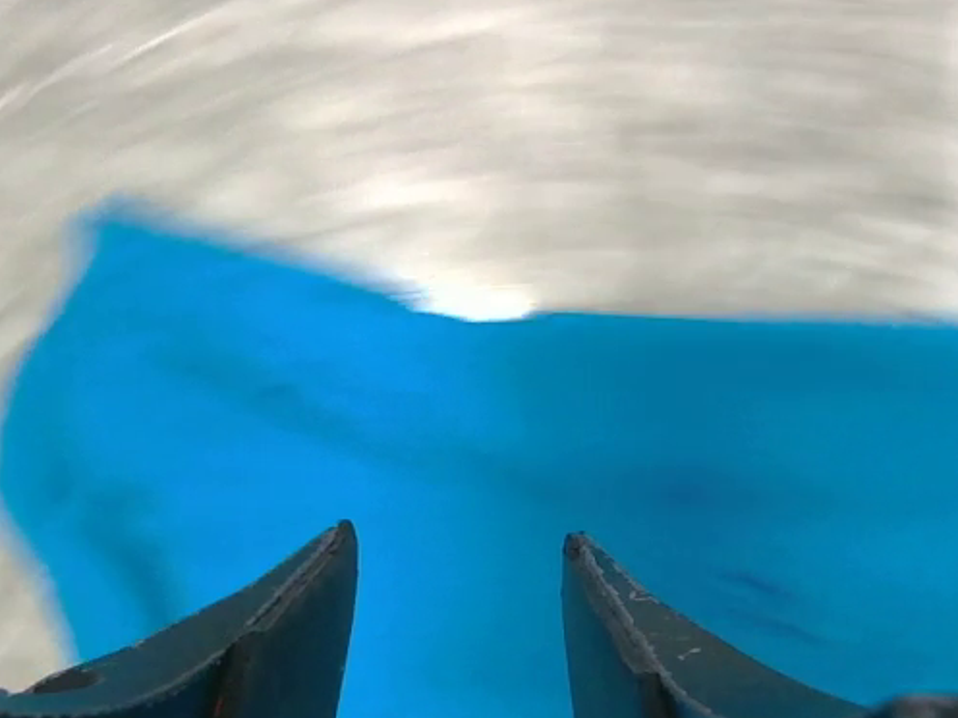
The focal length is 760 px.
(1) Please say distance from gripper finger tip until the fabric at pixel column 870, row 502. I need it in centimeters. No need to be exact. Leave out the unit.
Solution: 15
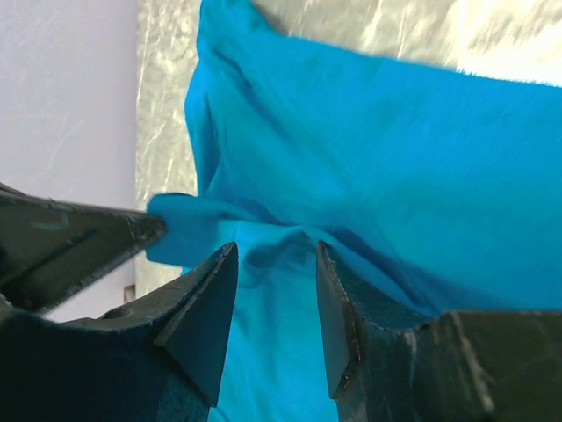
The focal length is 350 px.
(2) Please say distance from gripper finger tip until the fabric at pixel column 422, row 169. I need it in centimeters. No need to be exact. Leave out the unit.
Solution: 7
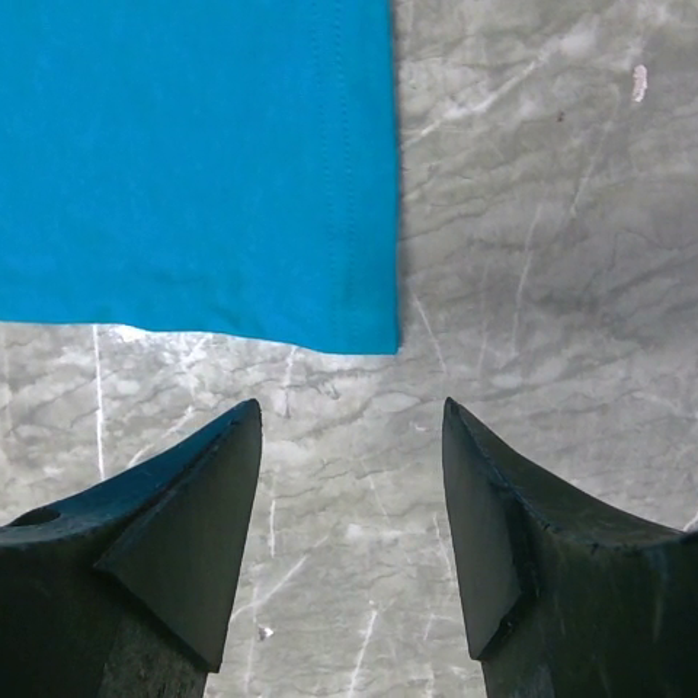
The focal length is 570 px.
(3) Please say distance from gripper finger tip until the fabric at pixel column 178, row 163. I need it in centimeters. No need to be exact. Leave out the unit.
Solution: 10
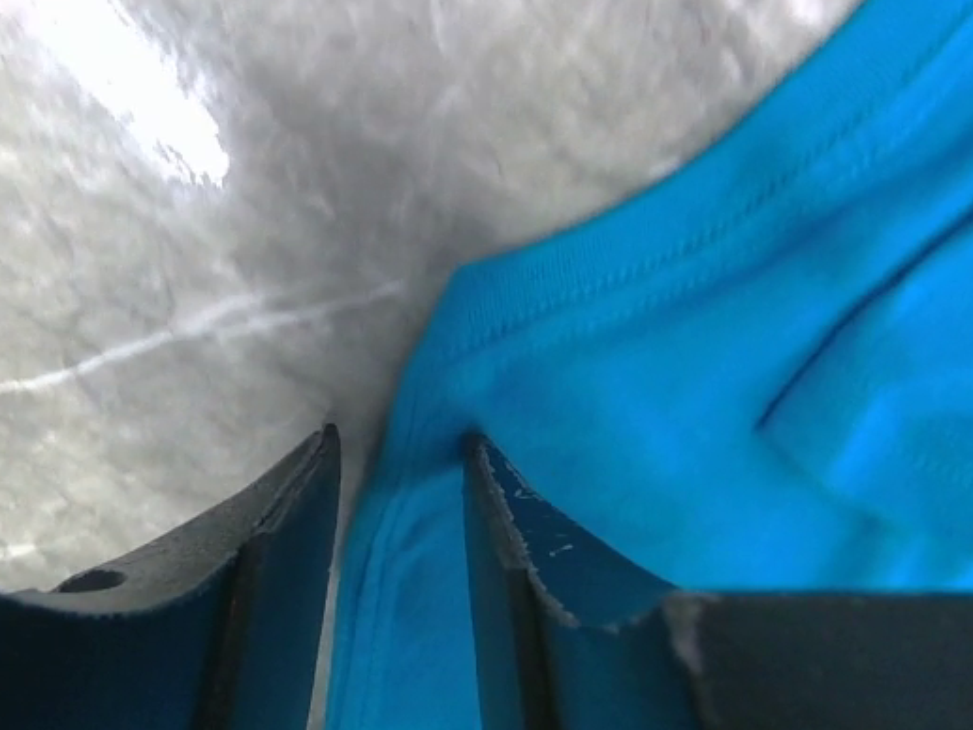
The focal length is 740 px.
(4) Please say distance from gripper finger tip until the fabric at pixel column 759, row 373. I need it in centimeters. No need to be exact. Leave out the unit.
Solution: 7
